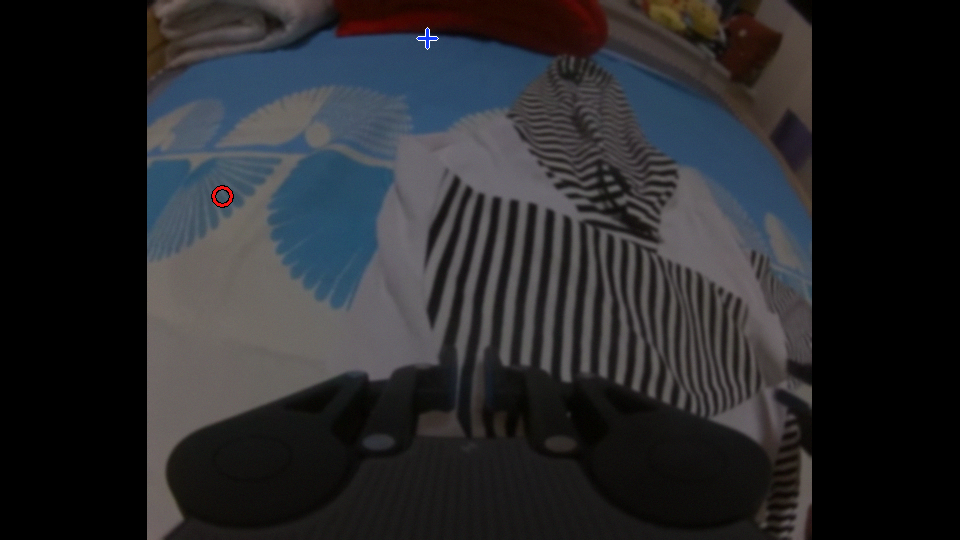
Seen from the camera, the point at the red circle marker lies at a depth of 9.1 inches.
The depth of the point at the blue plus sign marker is 18.5 inches.
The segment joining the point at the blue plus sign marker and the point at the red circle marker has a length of 19.1 inches.
